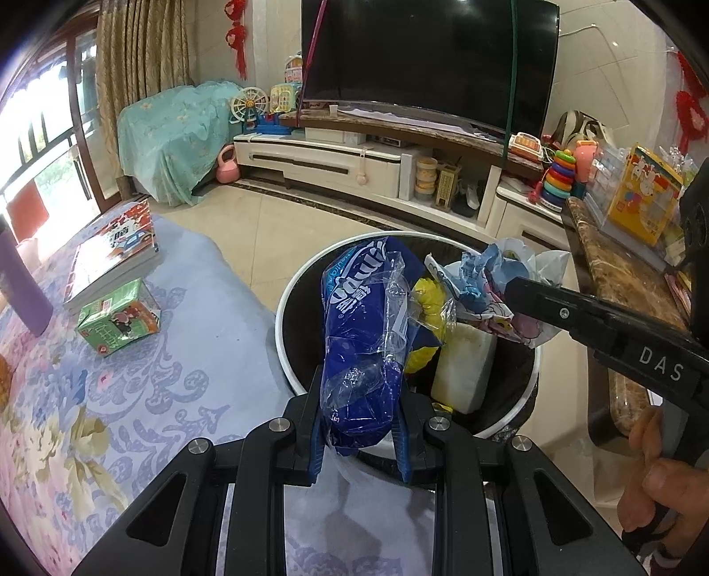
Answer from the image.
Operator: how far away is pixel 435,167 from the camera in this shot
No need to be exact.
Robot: 0.98 m
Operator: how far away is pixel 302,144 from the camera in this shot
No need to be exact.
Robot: 1.14 m
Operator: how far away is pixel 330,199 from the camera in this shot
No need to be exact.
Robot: 1.29 m
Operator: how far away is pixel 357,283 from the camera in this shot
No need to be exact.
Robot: 0.12 m
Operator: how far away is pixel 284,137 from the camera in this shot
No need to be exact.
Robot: 1.20 m
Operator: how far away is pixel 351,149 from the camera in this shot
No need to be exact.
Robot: 1.04 m
